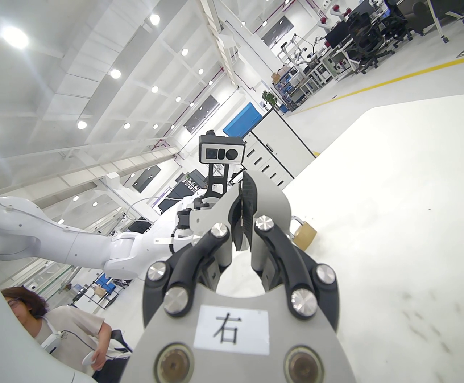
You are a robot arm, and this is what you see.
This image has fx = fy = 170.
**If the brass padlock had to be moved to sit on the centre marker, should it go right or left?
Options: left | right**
left

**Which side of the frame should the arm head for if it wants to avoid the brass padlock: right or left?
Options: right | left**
left

